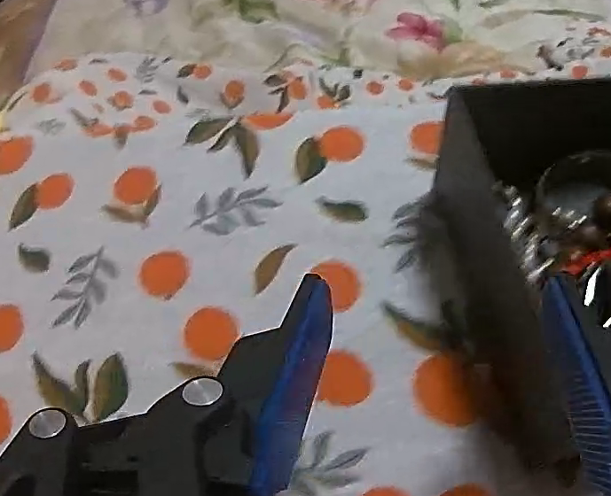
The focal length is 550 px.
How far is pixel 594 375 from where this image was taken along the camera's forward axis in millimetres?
82

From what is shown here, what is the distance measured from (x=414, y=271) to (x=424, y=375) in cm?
4.3

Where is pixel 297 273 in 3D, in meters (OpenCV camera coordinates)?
(-0.003, 0.010, 0.211)

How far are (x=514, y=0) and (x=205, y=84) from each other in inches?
22.20

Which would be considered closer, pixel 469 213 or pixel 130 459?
pixel 130 459

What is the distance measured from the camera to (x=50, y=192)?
0.789 feet

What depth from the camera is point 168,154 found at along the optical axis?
25.0 centimetres

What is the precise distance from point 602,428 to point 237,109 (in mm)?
545

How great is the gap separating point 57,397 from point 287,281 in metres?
0.102

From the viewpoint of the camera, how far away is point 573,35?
0.719 metres

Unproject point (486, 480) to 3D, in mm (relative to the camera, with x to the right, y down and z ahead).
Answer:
(54, 78, 161)

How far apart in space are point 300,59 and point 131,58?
23.0 centimetres

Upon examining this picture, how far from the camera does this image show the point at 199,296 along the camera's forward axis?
208 millimetres

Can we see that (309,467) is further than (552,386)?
Yes

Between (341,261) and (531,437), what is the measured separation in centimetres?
9.7

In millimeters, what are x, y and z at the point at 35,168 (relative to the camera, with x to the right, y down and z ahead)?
(-138, -33, 250)

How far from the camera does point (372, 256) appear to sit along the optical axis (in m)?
0.212

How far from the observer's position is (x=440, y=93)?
25.58 inches

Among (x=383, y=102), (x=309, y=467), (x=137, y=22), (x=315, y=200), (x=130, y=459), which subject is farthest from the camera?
(x=137, y=22)

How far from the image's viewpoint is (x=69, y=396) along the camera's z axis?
18.7 centimetres

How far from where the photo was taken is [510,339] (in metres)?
0.157

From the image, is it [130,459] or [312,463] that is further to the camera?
[312,463]

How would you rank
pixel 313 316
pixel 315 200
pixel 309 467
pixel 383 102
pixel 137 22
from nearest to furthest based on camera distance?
pixel 313 316 < pixel 309 467 < pixel 315 200 < pixel 383 102 < pixel 137 22
